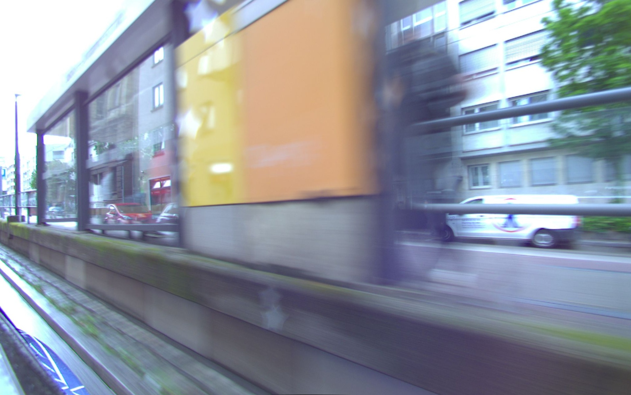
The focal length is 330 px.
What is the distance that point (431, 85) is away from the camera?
5.88 feet

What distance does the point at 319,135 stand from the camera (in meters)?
1.99

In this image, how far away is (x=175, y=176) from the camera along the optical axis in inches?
134

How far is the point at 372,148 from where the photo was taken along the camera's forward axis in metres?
1.76

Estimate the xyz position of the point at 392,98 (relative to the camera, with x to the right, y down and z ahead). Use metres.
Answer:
(0.49, -0.57, 1.96)

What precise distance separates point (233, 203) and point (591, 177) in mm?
2168

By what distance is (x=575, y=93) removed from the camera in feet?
4.29

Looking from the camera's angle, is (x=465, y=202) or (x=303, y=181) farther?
(x=303, y=181)

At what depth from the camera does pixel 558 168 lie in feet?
4.36

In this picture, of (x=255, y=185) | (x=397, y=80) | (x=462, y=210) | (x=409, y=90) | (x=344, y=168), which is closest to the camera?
(x=462, y=210)

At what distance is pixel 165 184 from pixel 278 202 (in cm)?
219

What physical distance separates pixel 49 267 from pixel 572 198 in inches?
340

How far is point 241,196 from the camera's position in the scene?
2.66 metres

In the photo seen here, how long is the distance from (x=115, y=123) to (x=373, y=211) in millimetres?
7901

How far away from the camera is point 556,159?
131 centimetres

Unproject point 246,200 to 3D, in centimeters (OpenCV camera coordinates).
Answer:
(-47, 3, 242)

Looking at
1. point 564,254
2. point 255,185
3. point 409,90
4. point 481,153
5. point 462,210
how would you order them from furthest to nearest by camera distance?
point 564,254, point 255,185, point 409,90, point 462,210, point 481,153

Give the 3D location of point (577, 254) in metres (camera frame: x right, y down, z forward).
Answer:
(2.34, 0.49, 2.87)

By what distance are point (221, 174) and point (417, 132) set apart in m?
1.70

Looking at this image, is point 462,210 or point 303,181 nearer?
point 462,210

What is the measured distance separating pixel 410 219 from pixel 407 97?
78cm

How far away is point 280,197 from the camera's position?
85.4 inches

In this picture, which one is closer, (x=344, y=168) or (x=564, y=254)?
(x=344, y=168)
